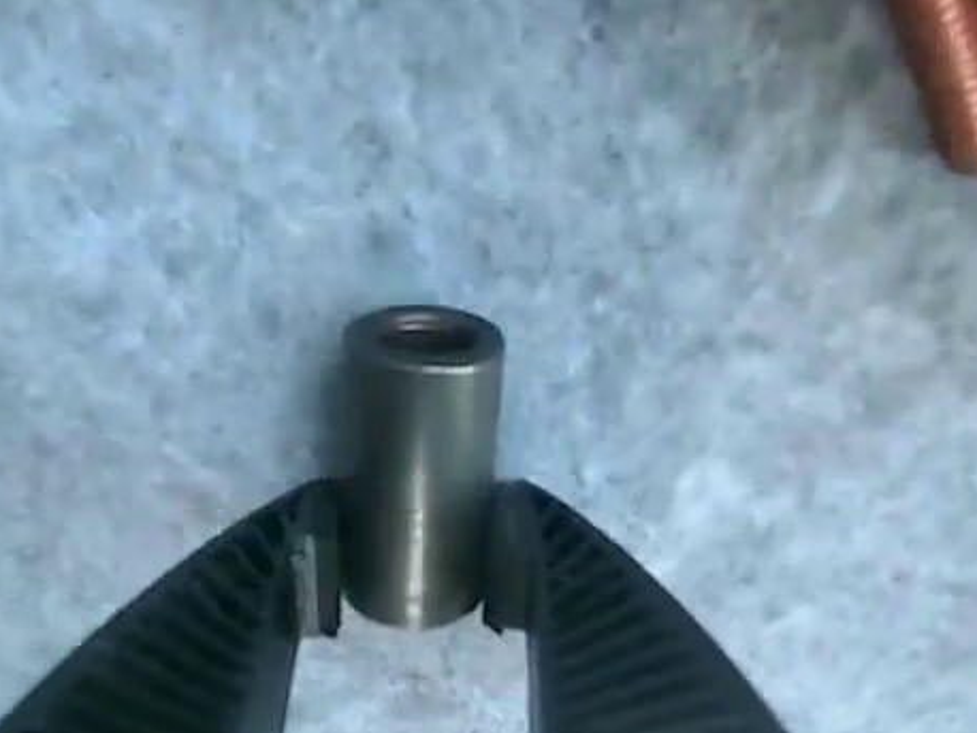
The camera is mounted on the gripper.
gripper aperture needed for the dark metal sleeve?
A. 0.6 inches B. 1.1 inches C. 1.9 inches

A. 0.6 inches

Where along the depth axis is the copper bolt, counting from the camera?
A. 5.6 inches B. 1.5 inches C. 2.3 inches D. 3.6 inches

D. 3.6 inches

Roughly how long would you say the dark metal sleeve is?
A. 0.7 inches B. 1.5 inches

B. 1.5 inches

